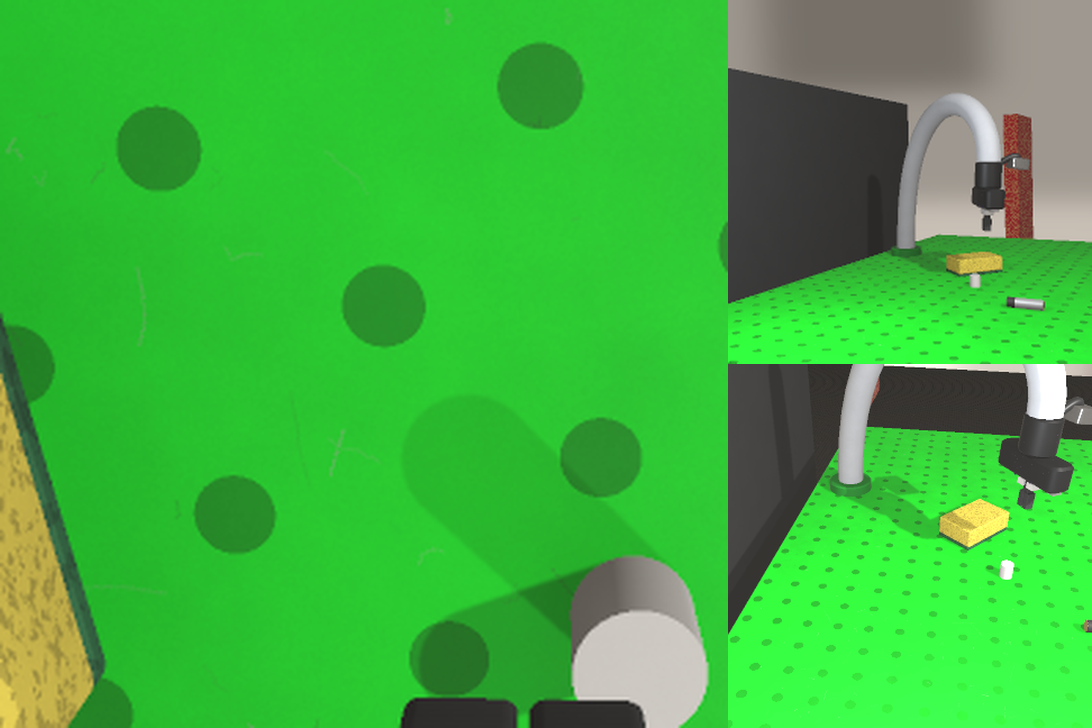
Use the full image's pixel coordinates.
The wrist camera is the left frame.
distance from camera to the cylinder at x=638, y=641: 23cm.
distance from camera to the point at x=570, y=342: 24cm.
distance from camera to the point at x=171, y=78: 24cm.
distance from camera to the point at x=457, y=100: 24cm.
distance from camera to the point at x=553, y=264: 24cm.
